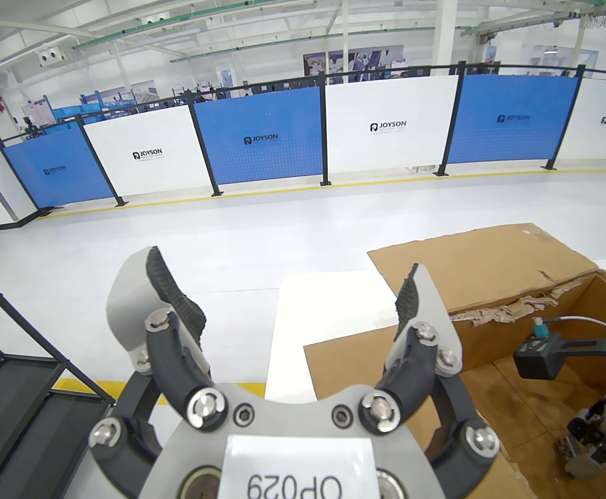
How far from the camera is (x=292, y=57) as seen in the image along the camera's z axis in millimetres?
7538

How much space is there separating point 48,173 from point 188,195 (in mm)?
1942

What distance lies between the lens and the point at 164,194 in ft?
10.152

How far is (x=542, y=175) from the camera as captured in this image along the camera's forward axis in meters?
2.849

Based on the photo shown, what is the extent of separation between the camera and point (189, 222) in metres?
2.424

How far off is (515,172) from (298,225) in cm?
299.4

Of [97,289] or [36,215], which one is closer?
[97,289]

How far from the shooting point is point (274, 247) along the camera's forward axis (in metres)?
1.922

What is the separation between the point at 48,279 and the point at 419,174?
4.110 meters

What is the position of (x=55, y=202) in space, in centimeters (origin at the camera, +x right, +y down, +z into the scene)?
(-360.8, -70.2, 302.9)

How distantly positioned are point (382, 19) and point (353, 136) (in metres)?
7.754

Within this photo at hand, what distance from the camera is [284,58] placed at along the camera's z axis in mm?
7535

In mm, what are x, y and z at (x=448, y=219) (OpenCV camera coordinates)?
(1303, -269, 2122)

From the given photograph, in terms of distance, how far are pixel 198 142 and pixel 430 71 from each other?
269.2 centimetres

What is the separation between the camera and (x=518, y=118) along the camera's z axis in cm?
256.2

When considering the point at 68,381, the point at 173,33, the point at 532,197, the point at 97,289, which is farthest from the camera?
the point at 173,33

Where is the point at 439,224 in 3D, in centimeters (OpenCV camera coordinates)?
(118.7, -21.9, 206.6)

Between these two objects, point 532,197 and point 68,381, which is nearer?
point 68,381

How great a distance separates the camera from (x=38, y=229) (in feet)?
8.582

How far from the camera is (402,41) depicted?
755.5 centimetres

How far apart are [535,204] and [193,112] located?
368.9cm

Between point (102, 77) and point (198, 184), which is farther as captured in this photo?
point (102, 77)

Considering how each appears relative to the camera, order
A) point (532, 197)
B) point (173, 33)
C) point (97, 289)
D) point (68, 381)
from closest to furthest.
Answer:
point (68, 381)
point (97, 289)
point (532, 197)
point (173, 33)
